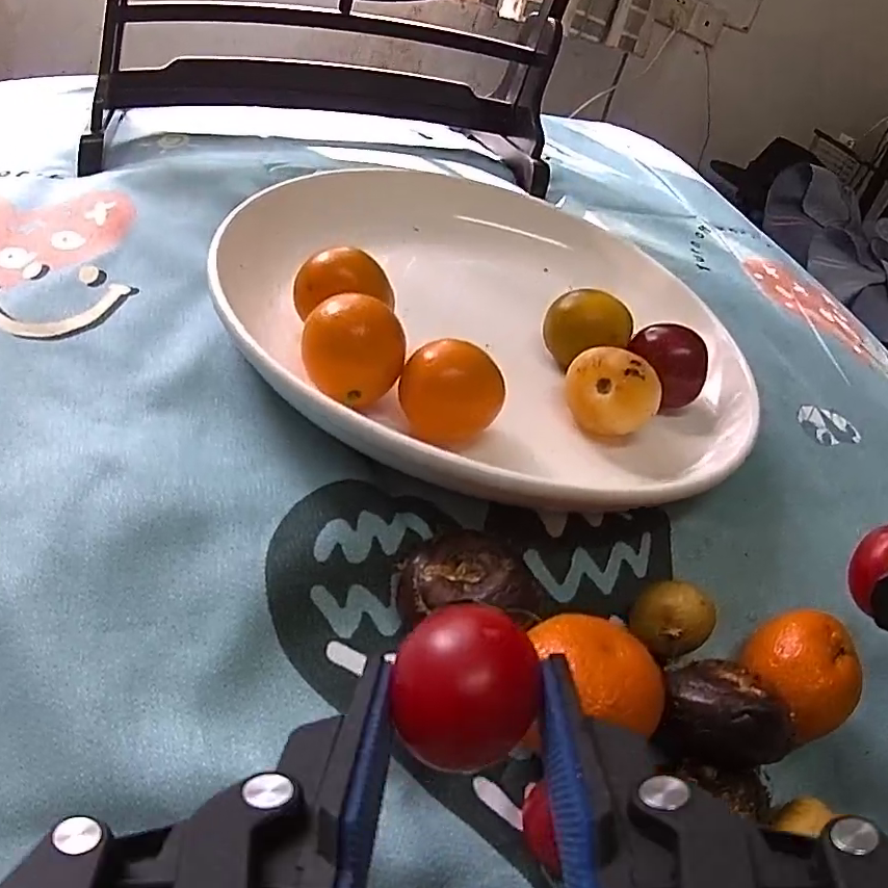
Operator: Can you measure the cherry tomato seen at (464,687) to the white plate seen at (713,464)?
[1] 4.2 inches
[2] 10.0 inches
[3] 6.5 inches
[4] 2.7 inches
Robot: [3] 6.5 inches
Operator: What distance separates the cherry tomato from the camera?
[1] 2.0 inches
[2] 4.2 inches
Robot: [2] 4.2 inches
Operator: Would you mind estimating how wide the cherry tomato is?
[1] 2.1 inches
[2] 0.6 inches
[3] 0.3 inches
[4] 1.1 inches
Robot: [4] 1.1 inches
